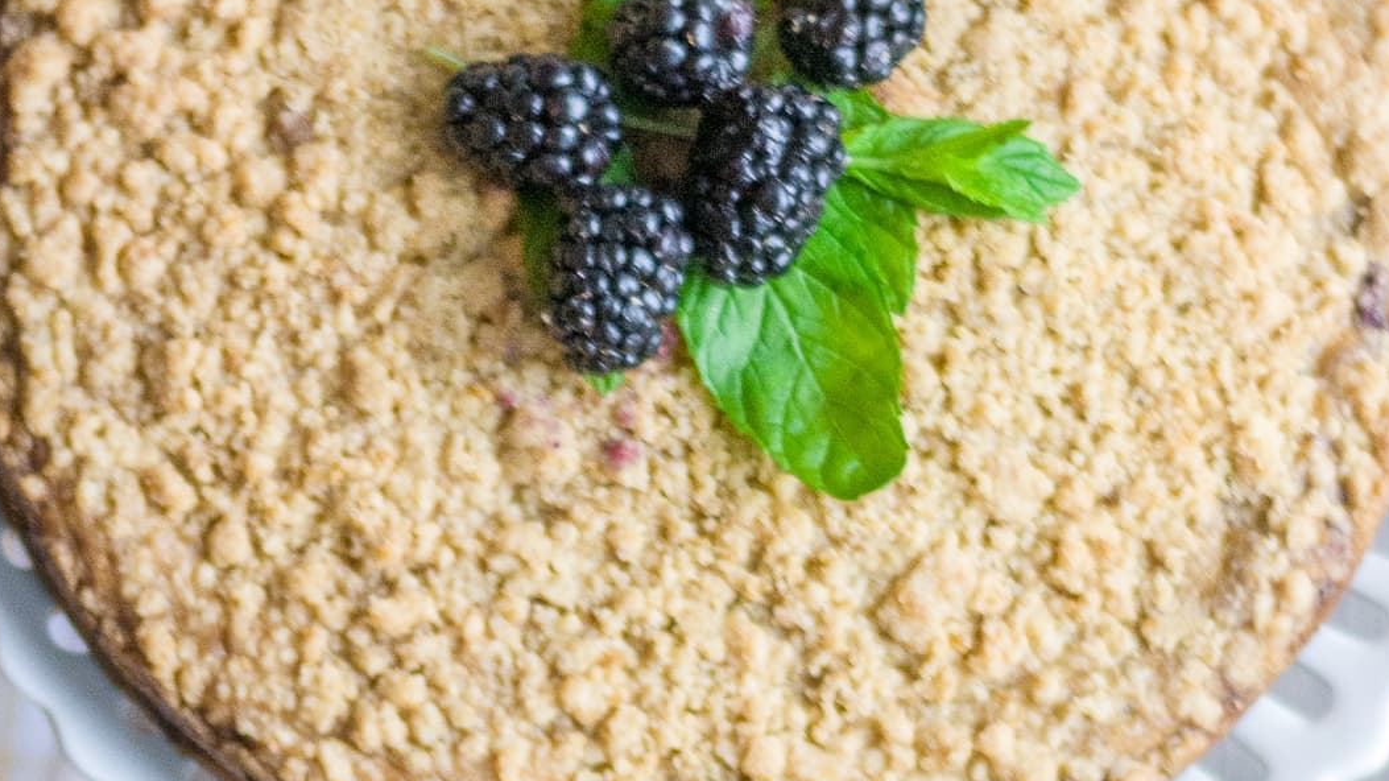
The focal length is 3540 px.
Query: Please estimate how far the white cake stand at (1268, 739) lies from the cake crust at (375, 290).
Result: 0.182m
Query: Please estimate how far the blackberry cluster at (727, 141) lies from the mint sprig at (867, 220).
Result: 0.036m
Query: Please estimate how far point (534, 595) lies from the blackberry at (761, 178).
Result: 0.085m
